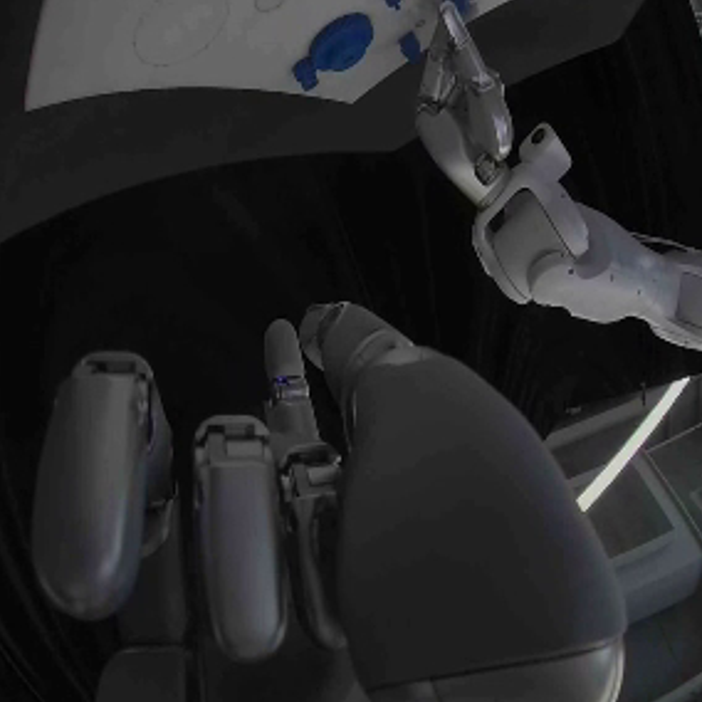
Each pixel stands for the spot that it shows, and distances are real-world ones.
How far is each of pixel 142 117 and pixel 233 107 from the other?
91 mm

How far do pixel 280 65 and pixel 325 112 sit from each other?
154 mm

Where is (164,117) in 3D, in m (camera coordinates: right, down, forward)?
(-0.151, -0.155, 0.227)

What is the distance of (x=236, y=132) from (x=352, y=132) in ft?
0.790

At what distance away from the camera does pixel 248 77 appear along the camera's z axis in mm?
241

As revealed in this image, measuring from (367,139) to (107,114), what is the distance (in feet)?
1.537

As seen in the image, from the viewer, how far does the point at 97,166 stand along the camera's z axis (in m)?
0.218

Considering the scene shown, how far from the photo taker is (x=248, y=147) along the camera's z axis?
364mm

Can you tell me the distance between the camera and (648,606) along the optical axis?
1.321 m

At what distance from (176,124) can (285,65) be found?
0.101 metres

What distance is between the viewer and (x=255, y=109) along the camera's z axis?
30.1cm

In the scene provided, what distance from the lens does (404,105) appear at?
489 mm

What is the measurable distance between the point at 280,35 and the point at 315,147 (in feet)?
0.905

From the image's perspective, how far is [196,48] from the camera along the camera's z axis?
18.0cm

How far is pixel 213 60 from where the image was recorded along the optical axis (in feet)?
0.657

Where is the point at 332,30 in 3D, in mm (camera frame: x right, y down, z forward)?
(-17, -205, 224)

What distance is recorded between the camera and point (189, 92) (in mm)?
218

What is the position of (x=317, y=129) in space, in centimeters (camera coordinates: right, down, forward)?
(-4.7, -24.6, 42.9)
